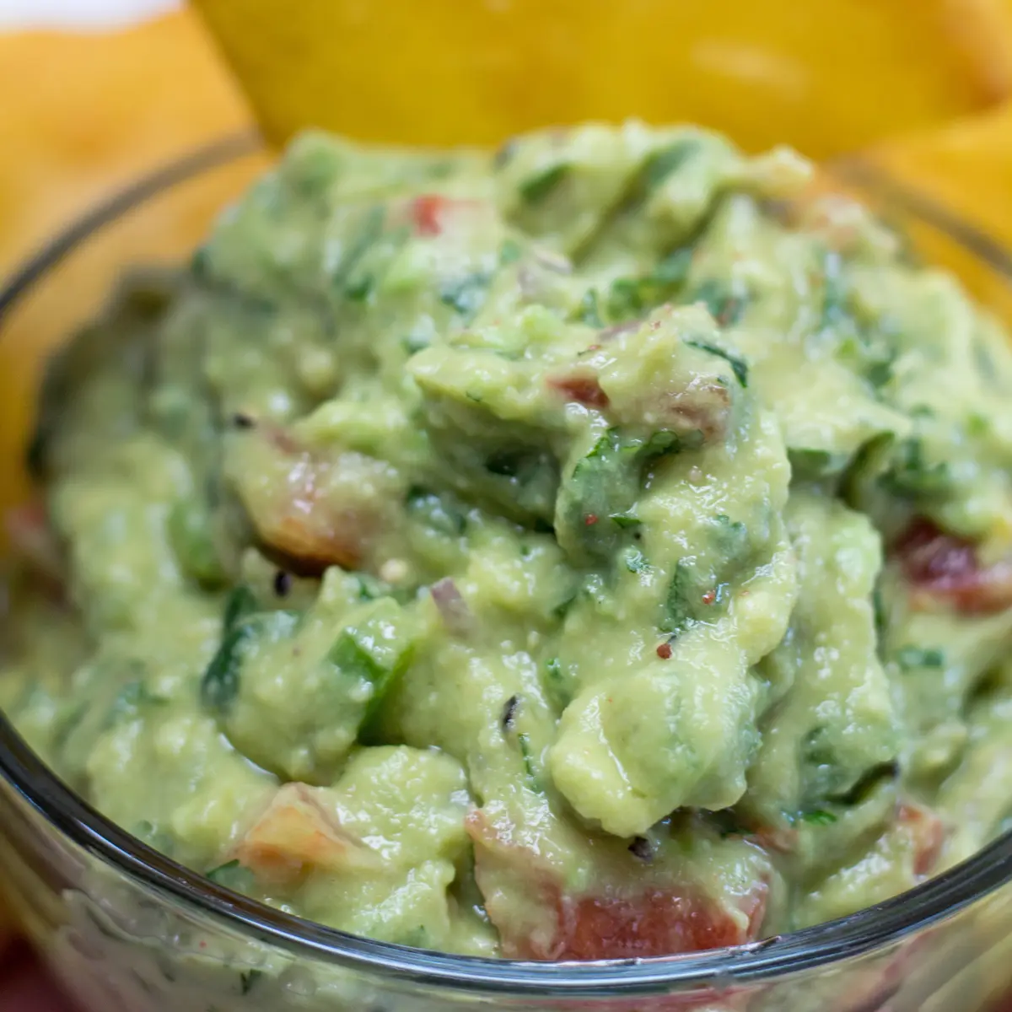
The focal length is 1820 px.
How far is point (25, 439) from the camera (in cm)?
17.3
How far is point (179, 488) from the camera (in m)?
0.152
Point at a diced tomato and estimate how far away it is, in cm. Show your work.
Pixel: (597, 910)
Edges: (480, 887), (753, 938)
Apparent size = sqrt((753 - 480)^2 + (938 - 887)^2) = 278 px
Physical size: about 1.8 cm
Distance from the camera = focal length * physical size / apparent size = 1820 * 1.8 / 278 = 11.8 cm
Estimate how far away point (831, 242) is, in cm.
15.3
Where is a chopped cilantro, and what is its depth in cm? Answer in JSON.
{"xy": [915, 472], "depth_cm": 13.7}
